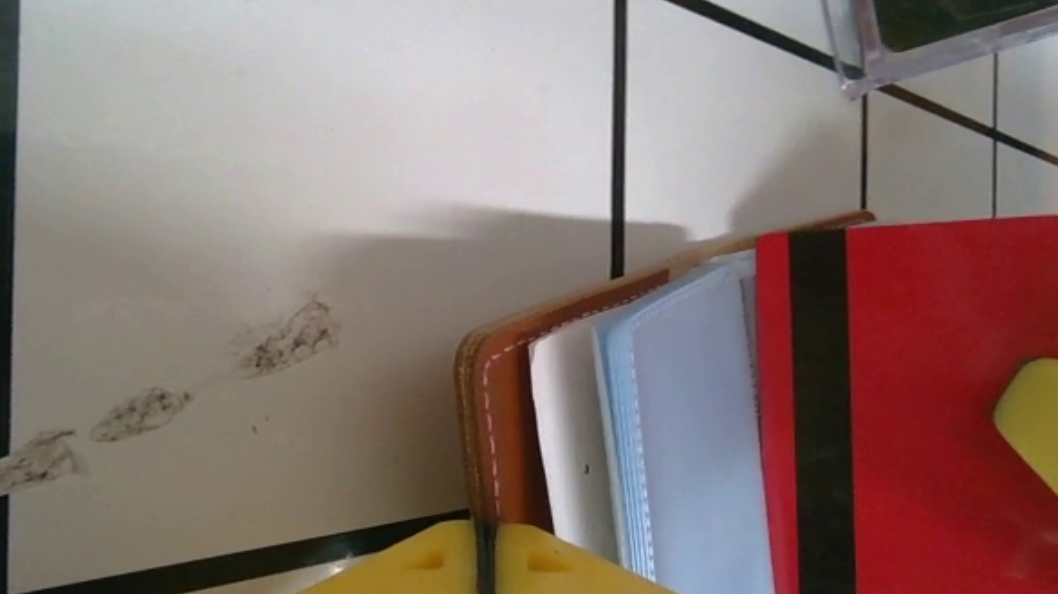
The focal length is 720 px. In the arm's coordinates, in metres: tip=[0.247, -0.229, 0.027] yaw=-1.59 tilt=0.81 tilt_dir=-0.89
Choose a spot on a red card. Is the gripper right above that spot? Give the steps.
Red card: at (932, 443)
Where the gripper would land: (405, 527)
Error right in the image ≈ 0.096 m
Error up in the image ≈ 0.008 m
Image right, in the arm's axes = (cos(yaw), sin(yaw)) = (cos(-1.59), sin(-1.59)) = (-0.019, -1.000)
Image up, in the arm's axes = (-sin(yaw), cos(yaw)) = (1.000, -0.019)
Move = error right × image right + error up × image up = 0.096 × (-0.019, -1.000) + 0.008 × (1.000, -0.019) = (0.006, -0.096) m
New position = tip + move = (0.247, -0.229) + (0.006, -0.096) = (0.253, -0.325) m
Distance to move = √(0.006² + (-0.096)²) = 0.096 m
Lined up (within 0.02 m)? 0.096 ≥ 0.02, so no
